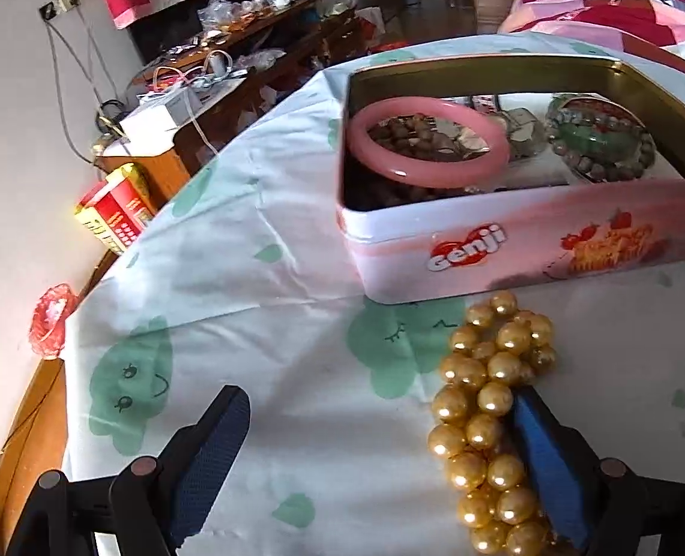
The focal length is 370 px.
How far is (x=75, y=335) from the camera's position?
0.548ft

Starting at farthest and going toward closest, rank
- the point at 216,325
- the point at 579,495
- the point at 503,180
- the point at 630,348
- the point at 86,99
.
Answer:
the point at 86,99, the point at 503,180, the point at 216,325, the point at 630,348, the point at 579,495

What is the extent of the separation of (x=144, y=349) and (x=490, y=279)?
0.489ft

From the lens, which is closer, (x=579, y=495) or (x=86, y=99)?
(x=579, y=495)

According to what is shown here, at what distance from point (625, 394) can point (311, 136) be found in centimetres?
23.4

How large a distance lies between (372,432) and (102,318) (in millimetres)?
159

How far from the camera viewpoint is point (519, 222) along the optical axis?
114 mm

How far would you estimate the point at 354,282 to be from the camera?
15.9 cm

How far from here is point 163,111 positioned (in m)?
0.853

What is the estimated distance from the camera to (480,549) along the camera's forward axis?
0.077m

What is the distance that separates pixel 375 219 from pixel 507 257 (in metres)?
0.052

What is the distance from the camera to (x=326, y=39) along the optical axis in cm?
150.1

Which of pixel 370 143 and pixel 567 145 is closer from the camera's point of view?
pixel 370 143

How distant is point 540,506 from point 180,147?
3.658ft

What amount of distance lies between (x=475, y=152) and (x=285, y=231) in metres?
0.108

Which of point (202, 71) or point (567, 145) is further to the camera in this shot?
point (202, 71)

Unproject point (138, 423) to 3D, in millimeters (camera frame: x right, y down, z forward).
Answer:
(-80, 54, 118)

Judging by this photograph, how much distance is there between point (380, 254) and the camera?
12.8 centimetres

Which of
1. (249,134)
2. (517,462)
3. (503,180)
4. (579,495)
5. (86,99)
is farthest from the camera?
(86,99)

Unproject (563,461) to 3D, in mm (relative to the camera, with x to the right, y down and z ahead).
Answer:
(50, 42, 66)

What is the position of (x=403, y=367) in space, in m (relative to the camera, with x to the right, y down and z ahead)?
(0.022, 0.032, 0.128)

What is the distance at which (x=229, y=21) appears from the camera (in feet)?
3.529

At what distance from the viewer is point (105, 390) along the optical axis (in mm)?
129
